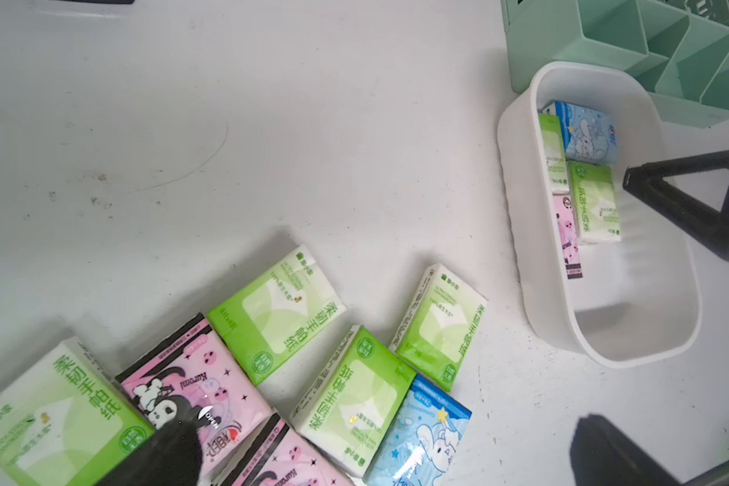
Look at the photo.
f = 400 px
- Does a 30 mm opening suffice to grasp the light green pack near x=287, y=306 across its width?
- no
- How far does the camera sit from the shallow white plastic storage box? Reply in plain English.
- The shallow white plastic storage box sits about 387 mm away.
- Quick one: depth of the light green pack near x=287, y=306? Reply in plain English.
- Close to 259 mm.
